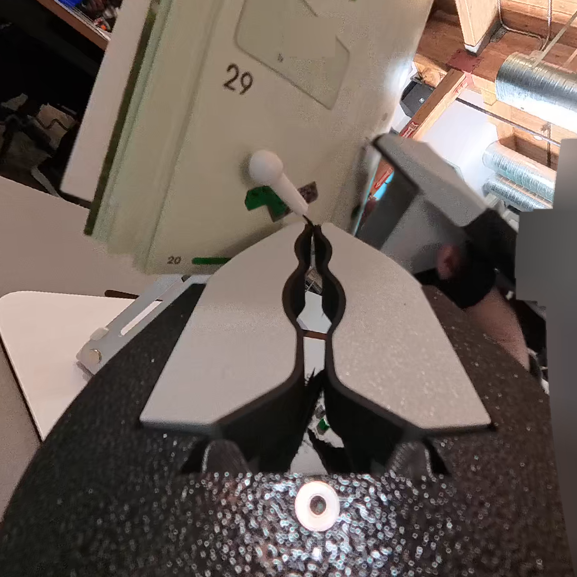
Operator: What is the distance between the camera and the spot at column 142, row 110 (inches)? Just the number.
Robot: 2.9
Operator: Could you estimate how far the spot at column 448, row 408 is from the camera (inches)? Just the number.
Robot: 2.6
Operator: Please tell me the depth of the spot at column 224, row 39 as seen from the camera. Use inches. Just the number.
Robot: 3.1
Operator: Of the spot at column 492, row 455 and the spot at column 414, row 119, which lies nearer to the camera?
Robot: spot at column 492, row 455
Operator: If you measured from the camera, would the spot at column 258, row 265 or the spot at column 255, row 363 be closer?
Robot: spot at column 255, row 363
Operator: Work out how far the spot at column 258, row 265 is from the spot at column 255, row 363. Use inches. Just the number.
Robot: 1.4
